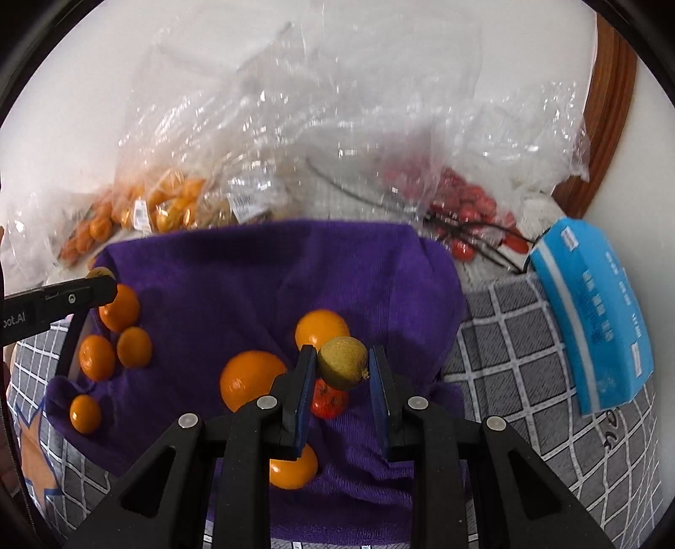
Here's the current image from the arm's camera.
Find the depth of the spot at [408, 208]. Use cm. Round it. ~21 cm.
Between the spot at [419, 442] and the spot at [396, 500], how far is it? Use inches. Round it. ~3 in.
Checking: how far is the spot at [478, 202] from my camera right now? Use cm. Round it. ~22 cm.
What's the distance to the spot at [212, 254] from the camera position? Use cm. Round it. ~20 cm.
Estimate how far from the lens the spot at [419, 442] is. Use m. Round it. ~0.06 m.
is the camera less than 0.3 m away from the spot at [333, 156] Yes.
